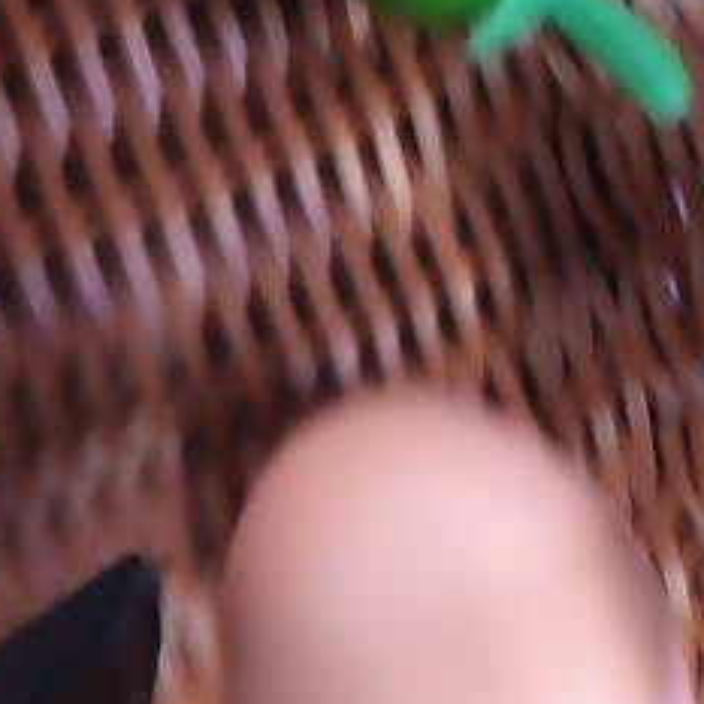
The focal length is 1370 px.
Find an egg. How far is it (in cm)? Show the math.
Location: (463, 702)
Edge pixels: (228, 685), (690, 685)
Size in the image = 690 − 228 = 462 px
Physical size ≈ 4.5 cm
Distance from the camera = focal length × physical size ÷ size in the image = 1370 × 4.5 ÷ 462 = 13.3 cm
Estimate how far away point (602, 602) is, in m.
0.130
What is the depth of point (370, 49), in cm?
16.2
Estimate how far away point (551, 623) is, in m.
0.127
